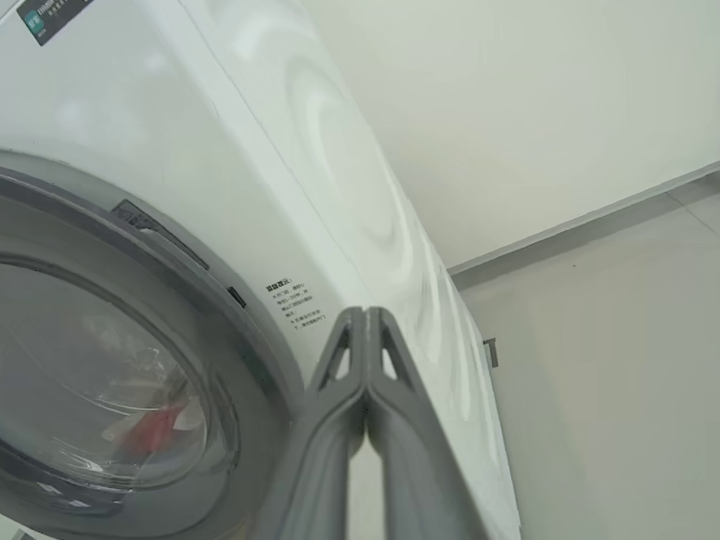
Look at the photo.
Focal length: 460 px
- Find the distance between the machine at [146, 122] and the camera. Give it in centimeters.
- ~29.2 centimetres
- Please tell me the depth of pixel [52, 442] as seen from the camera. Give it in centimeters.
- ~49.3 centimetres
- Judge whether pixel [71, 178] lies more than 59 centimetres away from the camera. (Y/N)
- N
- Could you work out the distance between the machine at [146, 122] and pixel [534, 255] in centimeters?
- ~93.8 centimetres
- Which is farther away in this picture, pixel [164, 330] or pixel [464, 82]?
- Pixel [464, 82]
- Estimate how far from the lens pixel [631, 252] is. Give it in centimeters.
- ~89.7 centimetres
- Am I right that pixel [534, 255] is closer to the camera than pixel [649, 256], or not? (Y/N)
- N
